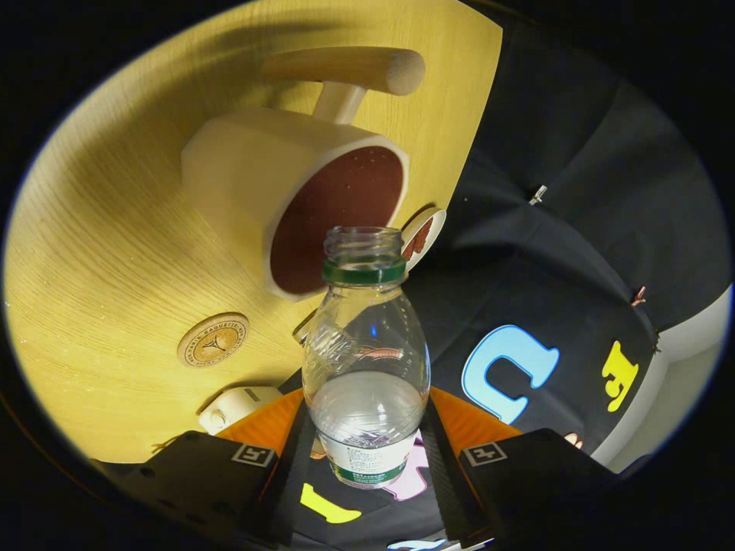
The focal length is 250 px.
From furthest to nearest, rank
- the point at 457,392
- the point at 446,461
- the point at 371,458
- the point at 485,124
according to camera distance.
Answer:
the point at 485,124, the point at 457,392, the point at 371,458, the point at 446,461

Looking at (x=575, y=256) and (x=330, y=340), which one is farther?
(x=575, y=256)

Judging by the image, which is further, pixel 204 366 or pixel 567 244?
pixel 567 244

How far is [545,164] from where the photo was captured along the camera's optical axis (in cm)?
70.4

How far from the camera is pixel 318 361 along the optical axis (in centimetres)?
9.7

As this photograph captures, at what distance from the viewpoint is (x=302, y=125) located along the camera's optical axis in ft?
0.235

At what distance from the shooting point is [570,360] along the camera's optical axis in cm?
62.4

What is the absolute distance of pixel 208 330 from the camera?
218 millimetres

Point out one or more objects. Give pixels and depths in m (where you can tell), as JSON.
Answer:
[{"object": "cup", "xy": [302, 199]}, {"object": "coaster", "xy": [212, 340], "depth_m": 0.230}, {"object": "table", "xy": [104, 253]}, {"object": "bottle", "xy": [364, 360], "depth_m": 0.092}]

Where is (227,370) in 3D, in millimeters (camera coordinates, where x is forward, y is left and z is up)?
(300, 206, -157)

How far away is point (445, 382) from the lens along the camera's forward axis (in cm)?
61.5

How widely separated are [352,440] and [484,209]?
40.55 inches

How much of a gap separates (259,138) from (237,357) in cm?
33.8

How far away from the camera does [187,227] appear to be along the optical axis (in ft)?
0.479

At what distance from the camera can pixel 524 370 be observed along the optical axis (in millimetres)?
620

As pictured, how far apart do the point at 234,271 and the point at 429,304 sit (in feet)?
1.984

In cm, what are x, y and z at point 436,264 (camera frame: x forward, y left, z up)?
(79.4, -22.2, 4.3)

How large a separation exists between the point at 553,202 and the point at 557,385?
0.797m
